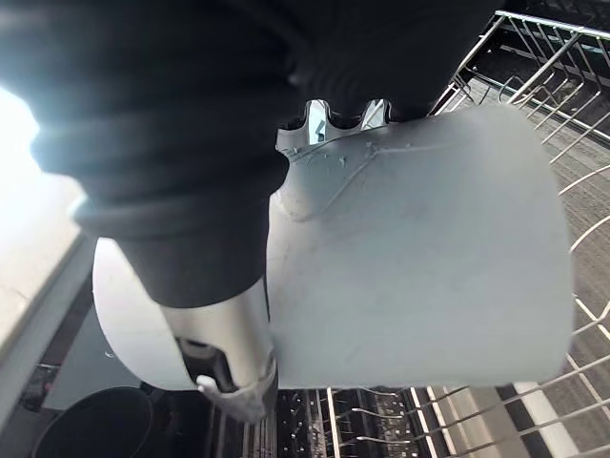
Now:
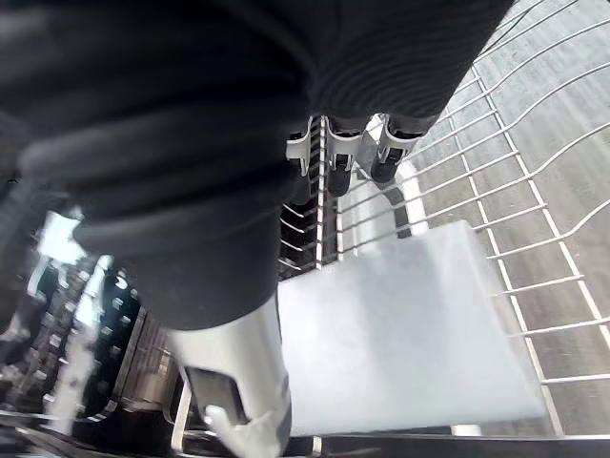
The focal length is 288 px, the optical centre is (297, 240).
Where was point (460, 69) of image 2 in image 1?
on the gripper
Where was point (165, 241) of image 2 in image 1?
on the gripper
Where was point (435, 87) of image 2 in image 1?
on the gripper
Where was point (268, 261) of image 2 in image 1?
on the gripper
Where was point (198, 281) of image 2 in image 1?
on the gripper
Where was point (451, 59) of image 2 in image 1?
on the gripper
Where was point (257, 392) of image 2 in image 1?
on the gripper
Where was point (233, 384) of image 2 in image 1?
on the gripper
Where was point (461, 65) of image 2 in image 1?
on the gripper
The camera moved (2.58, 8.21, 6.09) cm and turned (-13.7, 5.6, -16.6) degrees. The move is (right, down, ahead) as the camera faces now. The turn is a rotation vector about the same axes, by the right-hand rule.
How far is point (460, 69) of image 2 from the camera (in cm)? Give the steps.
In image 1: it moves with the camera, so can't triangulate
Estimated depth ≈ 7.0 cm
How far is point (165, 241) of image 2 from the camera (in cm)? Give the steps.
In image 1: it moves with the camera, so can't triangulate
Estimated depth ≈ 4.9 cm
